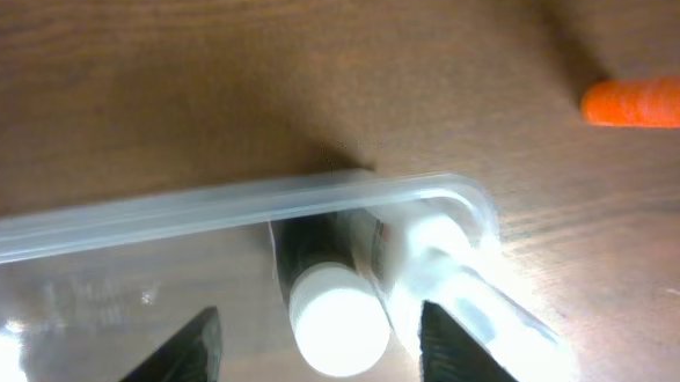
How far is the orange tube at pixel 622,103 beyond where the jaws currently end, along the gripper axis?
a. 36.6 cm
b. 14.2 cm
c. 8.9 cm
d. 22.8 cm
b
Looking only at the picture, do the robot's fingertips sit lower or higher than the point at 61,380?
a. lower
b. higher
b
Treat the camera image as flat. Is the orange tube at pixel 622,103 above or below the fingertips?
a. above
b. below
a
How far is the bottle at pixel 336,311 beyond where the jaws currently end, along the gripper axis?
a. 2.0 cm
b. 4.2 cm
a
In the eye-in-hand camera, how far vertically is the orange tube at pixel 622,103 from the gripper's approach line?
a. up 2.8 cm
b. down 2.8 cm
a
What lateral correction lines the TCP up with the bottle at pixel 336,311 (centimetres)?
Right 1.0 cm
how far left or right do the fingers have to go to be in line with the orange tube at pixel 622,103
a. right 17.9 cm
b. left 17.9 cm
a
